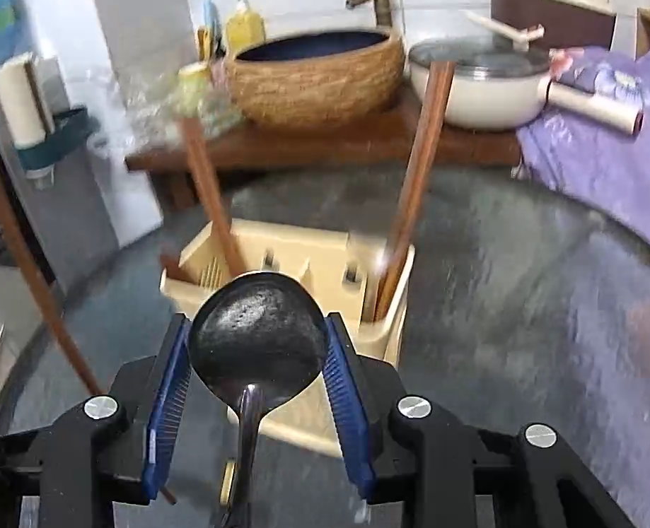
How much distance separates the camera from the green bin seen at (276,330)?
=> not in frame
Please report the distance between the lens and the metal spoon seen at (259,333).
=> 114mm
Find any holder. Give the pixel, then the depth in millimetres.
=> (305,255), 287mm
